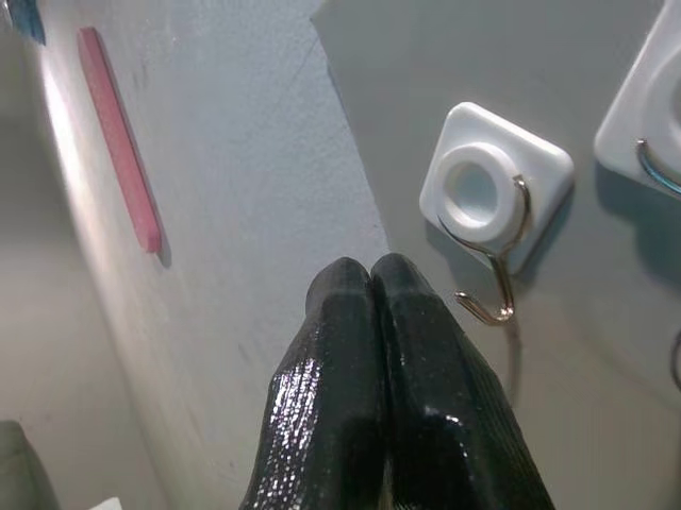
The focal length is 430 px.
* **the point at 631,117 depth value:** 8 cm
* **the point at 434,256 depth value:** 13 cm
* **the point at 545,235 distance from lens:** 10 cm
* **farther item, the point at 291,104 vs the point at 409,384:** the point at 291,104
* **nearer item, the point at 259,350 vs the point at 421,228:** the point at 421,228
